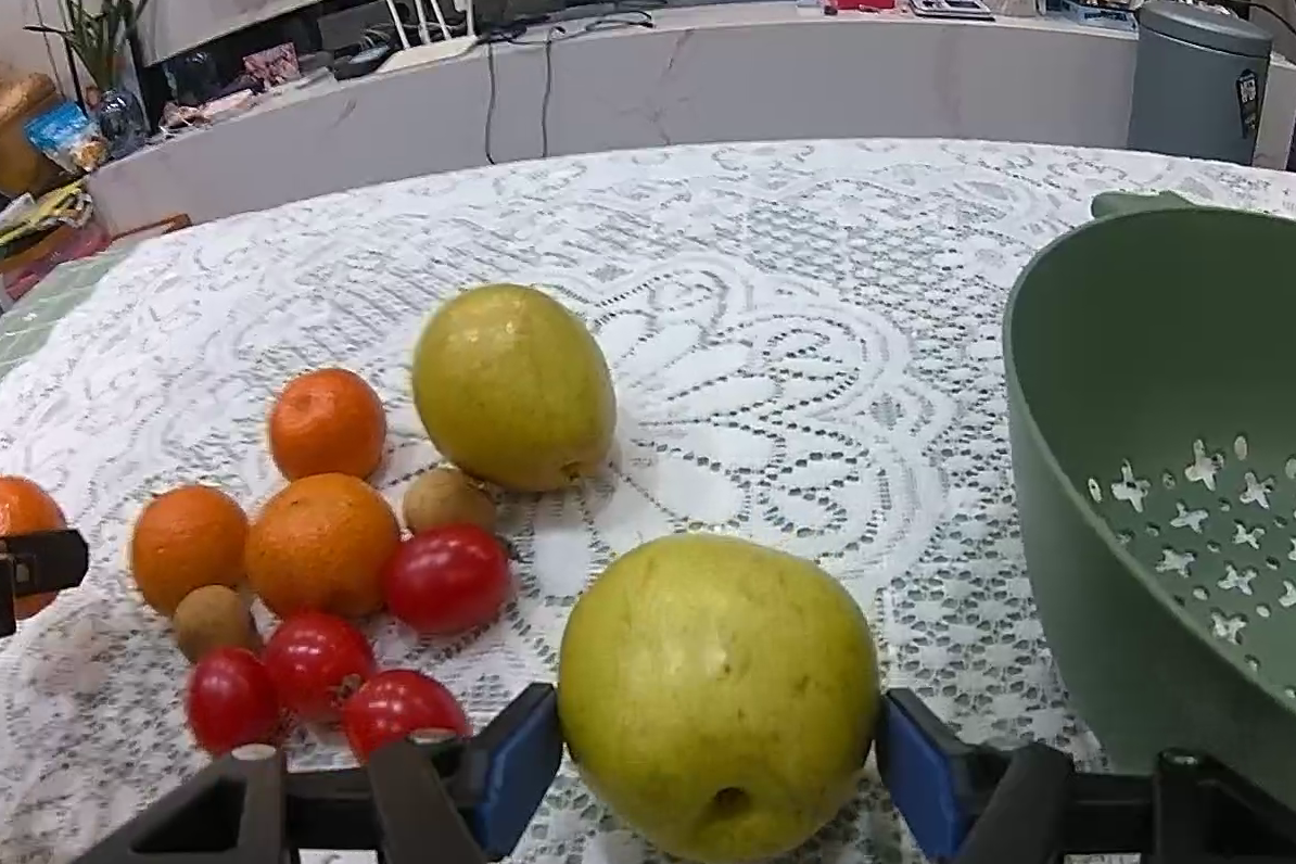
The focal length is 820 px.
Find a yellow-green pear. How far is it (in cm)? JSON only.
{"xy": [719, 697], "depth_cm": 12.2}
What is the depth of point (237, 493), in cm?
27.5
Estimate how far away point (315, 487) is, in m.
0.213
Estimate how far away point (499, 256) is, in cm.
39.2
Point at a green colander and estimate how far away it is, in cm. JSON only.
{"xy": [1278, 344], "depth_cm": 20.7}
